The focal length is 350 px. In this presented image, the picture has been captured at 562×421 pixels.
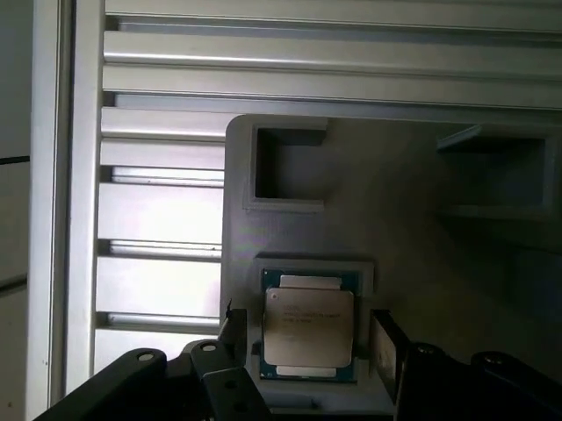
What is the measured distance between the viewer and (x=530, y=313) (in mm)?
155

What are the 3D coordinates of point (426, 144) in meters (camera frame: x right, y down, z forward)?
(0.073, -0.036, 0.174)

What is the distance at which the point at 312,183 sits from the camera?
0.176 metres

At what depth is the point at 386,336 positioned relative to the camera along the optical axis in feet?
0.421

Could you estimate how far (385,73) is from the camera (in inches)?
7.17

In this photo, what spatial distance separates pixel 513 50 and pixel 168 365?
217 mm

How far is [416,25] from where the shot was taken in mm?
180

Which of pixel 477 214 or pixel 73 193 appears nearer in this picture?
pixel 477 214

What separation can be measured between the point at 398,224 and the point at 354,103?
0.067m

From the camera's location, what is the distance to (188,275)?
186mm

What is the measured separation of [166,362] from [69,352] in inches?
4.83

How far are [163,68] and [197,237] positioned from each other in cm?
9.1

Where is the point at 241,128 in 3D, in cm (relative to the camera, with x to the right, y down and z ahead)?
(-2.1, -4.4, 17.6)

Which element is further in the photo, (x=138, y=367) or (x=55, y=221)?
(x=55, y=221)

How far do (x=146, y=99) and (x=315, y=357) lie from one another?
0.517 ft

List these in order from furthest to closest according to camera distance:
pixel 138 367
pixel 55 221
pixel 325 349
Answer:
1. pixel 55 221
2. pixel 325 349
3. pixel 138 367

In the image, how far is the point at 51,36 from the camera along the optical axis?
0.180 m

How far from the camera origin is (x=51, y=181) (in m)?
0.182

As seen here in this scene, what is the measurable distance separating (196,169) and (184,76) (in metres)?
0.049

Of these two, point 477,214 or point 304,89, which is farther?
point 304,89

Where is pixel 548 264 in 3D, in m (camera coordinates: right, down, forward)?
(0.113, 0.021, 0.146)

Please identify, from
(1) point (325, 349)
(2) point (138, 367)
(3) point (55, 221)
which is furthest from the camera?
(3) point (55, 221)

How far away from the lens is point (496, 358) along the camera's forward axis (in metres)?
0.105
